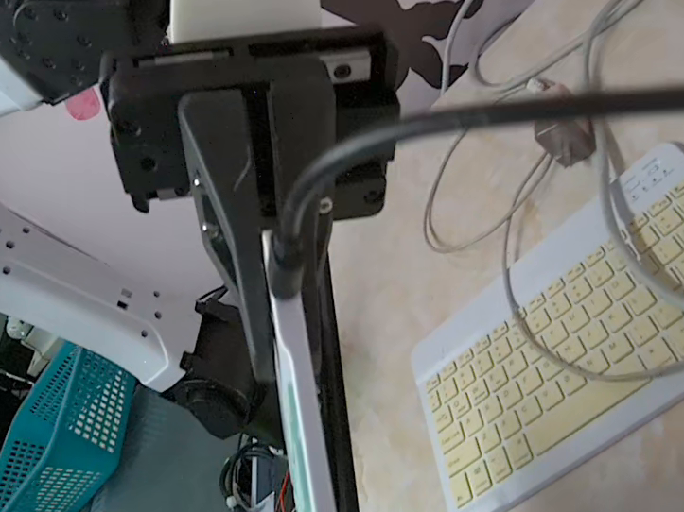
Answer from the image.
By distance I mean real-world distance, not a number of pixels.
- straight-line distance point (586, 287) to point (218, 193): 325 millimeters.
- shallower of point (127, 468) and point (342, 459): Point (342, 459).
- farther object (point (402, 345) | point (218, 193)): Point (402, 345).
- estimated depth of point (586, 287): 439 millimeters.
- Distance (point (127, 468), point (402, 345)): 516 millimeters.
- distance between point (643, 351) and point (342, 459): 269 millimeters.
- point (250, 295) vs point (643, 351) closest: Point (250, 295).
